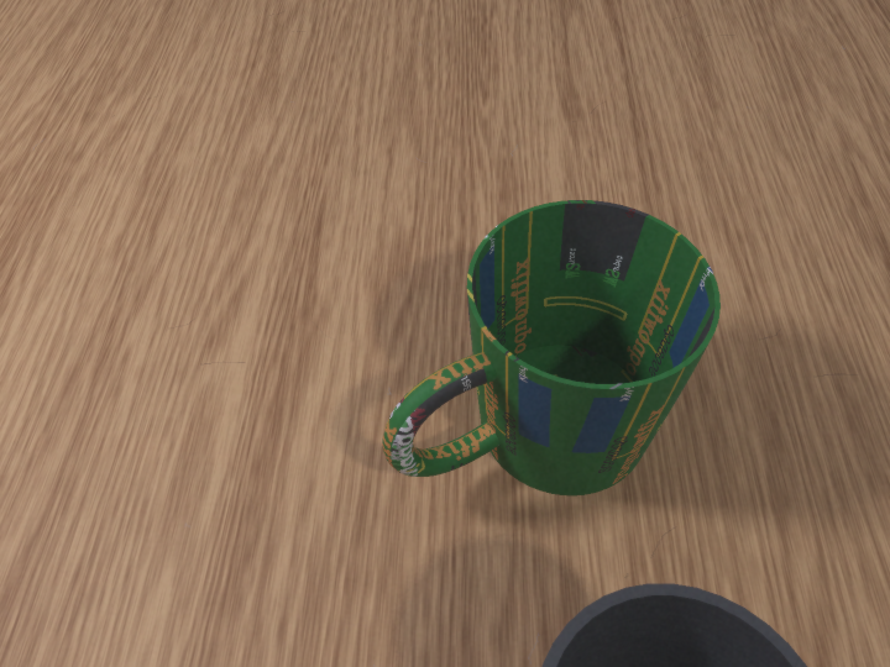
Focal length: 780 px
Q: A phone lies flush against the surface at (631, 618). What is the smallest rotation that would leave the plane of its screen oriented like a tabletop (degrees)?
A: 82
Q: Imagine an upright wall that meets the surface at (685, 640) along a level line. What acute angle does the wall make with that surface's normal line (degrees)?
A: 82
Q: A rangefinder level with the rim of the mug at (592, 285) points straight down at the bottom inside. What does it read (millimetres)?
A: 74
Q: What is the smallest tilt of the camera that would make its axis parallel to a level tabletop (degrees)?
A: 52
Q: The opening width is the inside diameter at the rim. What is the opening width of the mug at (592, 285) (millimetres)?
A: 77
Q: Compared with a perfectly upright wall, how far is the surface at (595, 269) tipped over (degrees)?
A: 5
